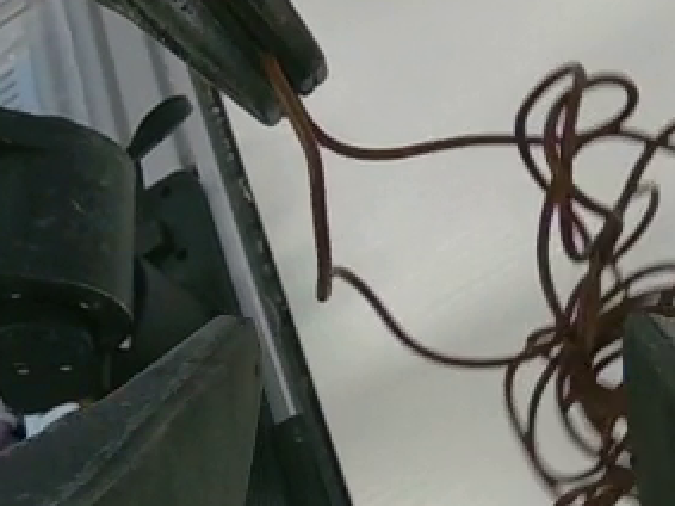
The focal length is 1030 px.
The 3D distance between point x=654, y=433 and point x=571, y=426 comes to 10.0 in.
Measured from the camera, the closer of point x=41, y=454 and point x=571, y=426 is point x=41, y=454.
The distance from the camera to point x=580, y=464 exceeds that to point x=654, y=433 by 9.4 in.
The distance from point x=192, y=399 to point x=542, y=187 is 12.9 in.
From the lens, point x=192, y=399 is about 4.4 in away.
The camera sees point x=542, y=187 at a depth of 16.6 in.
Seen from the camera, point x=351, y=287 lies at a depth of 17.5 in.
